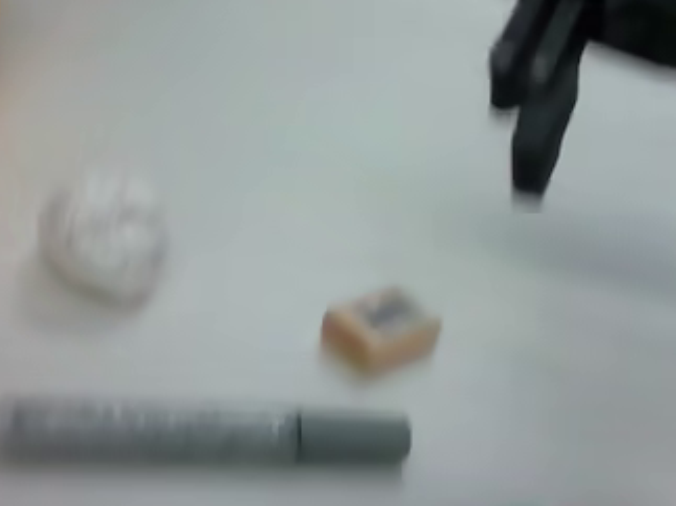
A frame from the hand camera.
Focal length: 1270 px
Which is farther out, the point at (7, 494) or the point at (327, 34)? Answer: point at (327, 34)
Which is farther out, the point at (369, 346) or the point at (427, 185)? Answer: point at (427, 185)
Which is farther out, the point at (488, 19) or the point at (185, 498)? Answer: point at (488, 19)
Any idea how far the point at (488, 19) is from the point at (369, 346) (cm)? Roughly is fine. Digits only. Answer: 32
